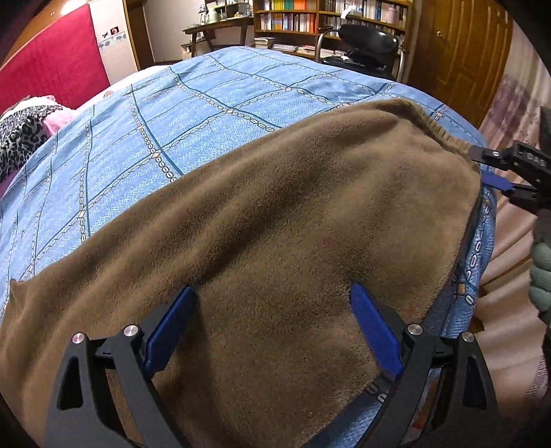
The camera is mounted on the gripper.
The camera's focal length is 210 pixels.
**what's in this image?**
Black and blue gripper fingers are over a brown fleecy fabric item on a bed with a denim-look blue cover, with another gripper at the right and bookshelves and a black chair in the background.

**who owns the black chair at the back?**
Can't tell from the photo.

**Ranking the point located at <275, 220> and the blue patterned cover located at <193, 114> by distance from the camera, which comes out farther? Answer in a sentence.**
I'd go with the blue patterned cover.

